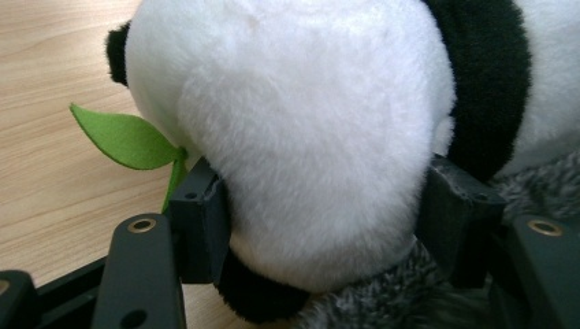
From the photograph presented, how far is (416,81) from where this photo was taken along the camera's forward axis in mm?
85

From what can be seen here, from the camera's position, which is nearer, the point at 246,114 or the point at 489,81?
the point at 246,114

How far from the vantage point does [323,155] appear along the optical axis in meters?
0.078

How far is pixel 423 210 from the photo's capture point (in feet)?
0.283

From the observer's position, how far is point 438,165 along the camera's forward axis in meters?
0.084

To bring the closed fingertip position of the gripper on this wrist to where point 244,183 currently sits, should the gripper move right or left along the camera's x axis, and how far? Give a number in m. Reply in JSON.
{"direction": "left", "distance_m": 0.023}

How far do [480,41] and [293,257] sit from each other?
0.095 m

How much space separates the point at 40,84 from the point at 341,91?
0.636 feet

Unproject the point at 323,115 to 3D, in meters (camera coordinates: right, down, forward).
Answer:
(0.009, -0.013, 0.078)

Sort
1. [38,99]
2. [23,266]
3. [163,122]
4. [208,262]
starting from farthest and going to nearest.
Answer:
[38,99] → [23,266] → [163,122] → [208,262]

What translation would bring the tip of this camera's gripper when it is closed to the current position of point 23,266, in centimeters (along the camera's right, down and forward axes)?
(-12.1, 4.1, 1.2)

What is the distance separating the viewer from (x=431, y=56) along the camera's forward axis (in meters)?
0.097

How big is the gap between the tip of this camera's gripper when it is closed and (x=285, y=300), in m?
0.053

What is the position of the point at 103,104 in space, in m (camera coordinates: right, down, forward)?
(-0.114, -0.036, 0.179)

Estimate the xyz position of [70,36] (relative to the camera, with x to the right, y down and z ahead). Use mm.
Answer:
(-154, -90, 206)

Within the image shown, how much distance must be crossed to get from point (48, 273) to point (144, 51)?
10.5cm

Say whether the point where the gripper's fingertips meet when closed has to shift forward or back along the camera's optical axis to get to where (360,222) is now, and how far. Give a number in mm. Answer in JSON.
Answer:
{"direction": "back", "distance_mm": 29}

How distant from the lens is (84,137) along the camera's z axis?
0.164 meters

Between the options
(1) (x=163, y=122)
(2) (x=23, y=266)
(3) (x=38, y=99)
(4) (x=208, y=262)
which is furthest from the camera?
(3) (x=38, y=99)

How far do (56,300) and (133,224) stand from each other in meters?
0.020

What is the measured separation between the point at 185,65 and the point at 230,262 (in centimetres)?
6.5

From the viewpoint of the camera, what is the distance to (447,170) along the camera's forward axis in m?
0.081

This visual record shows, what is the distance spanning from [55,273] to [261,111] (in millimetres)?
119

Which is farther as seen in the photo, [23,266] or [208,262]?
[23,266]

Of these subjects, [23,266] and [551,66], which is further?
[23,266]

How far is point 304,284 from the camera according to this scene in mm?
104

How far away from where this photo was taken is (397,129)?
0.265ft
